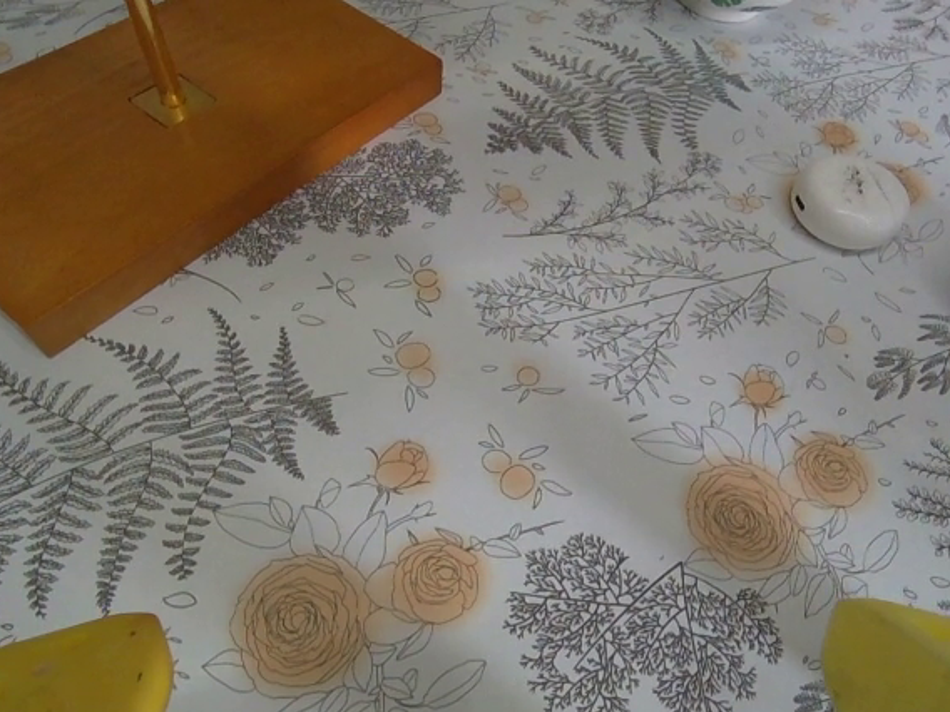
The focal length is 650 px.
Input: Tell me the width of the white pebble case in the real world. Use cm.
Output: 4.9
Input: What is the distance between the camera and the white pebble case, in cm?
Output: 27.8
